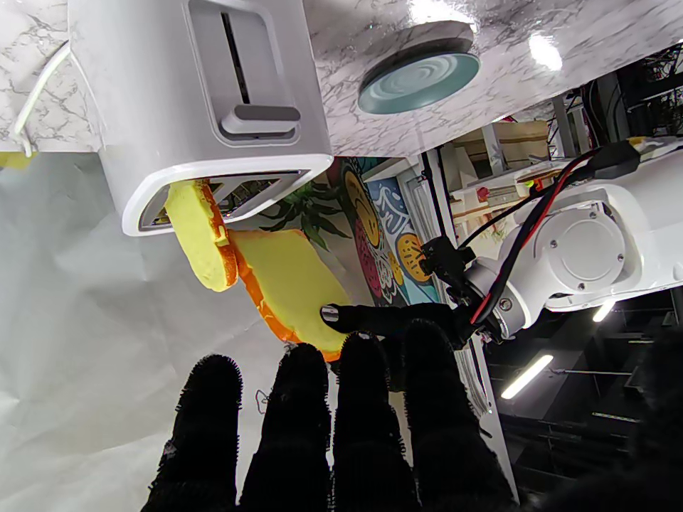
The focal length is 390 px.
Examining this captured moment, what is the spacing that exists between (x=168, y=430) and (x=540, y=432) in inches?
138.14

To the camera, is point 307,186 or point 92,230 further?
point 307,186

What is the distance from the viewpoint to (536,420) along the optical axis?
11.158ft

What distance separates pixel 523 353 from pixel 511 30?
4785 mm

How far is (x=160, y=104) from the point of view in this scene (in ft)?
0.718

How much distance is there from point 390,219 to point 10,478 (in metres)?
1.168

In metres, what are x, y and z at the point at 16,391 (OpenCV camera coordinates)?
(-0.578, 0.242, 0.714)

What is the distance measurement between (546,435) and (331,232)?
10.526 ft

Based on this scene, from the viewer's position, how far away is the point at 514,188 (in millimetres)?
2844

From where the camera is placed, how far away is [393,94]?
59.9 cm

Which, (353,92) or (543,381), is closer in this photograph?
(353,92)

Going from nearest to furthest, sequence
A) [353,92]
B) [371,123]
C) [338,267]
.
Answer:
[353,92], [371,123], [338,267]

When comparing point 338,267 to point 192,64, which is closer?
point 192,64

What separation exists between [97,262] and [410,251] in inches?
37.84

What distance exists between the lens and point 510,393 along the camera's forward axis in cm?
385.6

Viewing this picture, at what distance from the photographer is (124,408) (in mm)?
780

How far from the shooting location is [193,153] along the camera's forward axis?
0.221 metres

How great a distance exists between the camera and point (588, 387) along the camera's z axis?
13.209 feet

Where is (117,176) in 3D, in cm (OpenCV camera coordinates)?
(-17.2, -6.2, 30.9)

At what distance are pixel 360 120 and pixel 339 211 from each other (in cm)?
55.8

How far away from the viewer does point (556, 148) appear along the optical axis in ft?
10.646

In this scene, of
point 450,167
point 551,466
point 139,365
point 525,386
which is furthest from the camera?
point 525,386

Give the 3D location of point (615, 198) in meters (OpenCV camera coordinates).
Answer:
(0.237, -0.050, 0.323)
